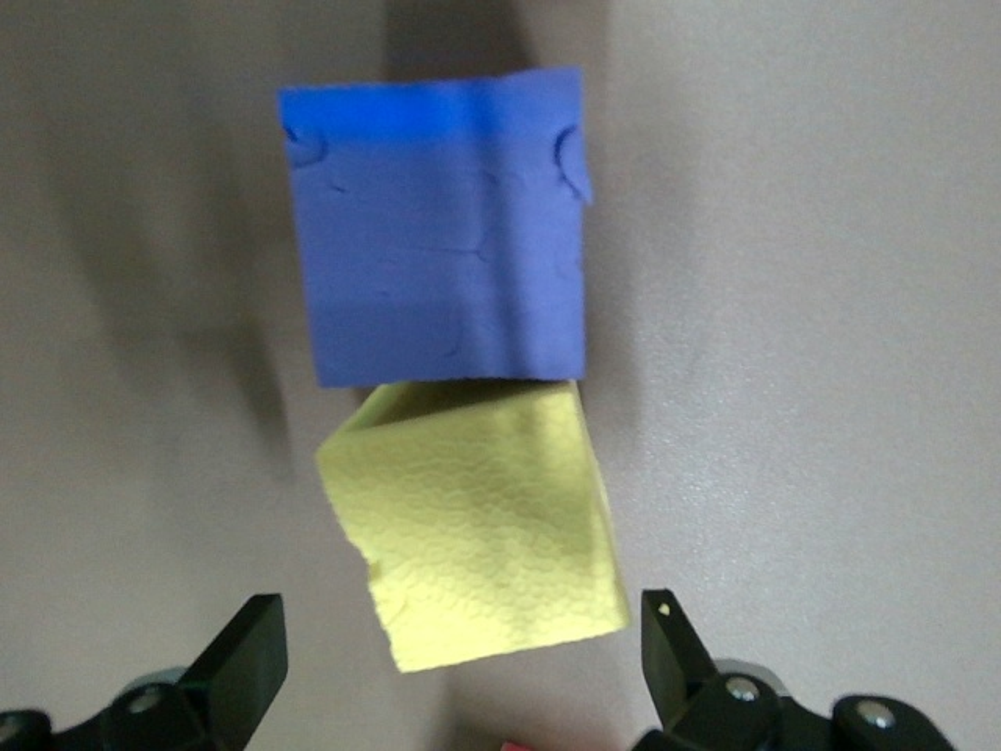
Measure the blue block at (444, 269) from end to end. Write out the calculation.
True size ≈ 5.9 cm
Endpoints: (430, 82), (452, 377)
Size in the image = √((452 − 430)² + (377 − 82)²) = 296 px
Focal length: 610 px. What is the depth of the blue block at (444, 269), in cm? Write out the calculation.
Depth = focal length × true size / size in the image = 610 × 5.9 / 296 = 12.2 cm
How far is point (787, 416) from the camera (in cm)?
18.7
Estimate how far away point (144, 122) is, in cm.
17.7
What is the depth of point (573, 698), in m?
0.217
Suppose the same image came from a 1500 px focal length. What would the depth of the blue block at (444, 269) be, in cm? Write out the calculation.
Depth = focal length × true size / size in the image = 1500 × 5.9 / 296 = 29.9 cm
